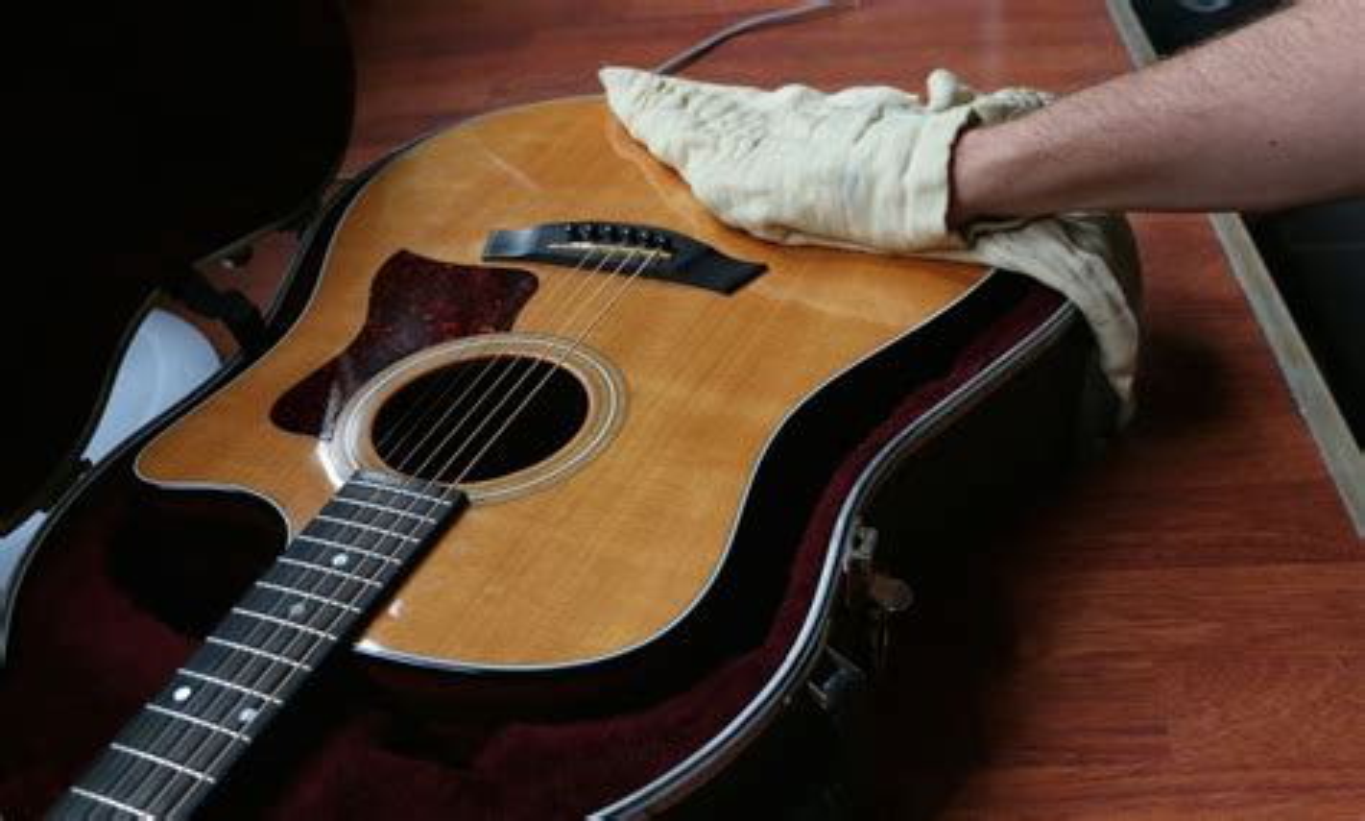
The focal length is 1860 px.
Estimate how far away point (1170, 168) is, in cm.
101.4
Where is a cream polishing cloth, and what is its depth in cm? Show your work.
Position in the image: (874, 180)
Edges: (603, 82), (1133, 277)
Size in pixels = √((1133 - 603)² + (277 - 82)²) = 565 px
Real size ≈ 33.3 cm
Distance = focal length · real size / size in pixels = 1860 · 33.3 / 565 = 109.6 cm
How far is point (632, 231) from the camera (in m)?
1.124
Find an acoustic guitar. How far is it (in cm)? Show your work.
Position in the image: (502, 427)
Edges: (61, 799), (943, 263)
Size in pixels = √((943 - 61)² + (799 - 263)²) = 1032 px
Real size ≈ 56.6 cm
Distance = focal length · real size / size in pixels = 1860 · 56.6 / 1032 = 102.0 cm
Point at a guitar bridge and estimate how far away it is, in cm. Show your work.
Position in the image: (623, 252)
Edges: (490, 237), (764, 269)
Size in pixels = √((764 - 490)² + (269 - 237)²) = 276 px
Real size ≈ 16.6 cm
Distance = focal length · real size / size in pixels = 1860 · 16.6 / 276 = 111.9 cm
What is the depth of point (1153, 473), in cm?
115.8
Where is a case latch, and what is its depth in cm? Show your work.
Position in the image: (874, 591)
Edges: (859, 525), (885, 664)
Size in pixels = √((885 - 859)² + (664 - 525)²) = 141 px
Real size ≈ 7.2 cm
Distance = focal length · real size / size in pixels = 1860 · 7.2 / 141 = 95.0 cm
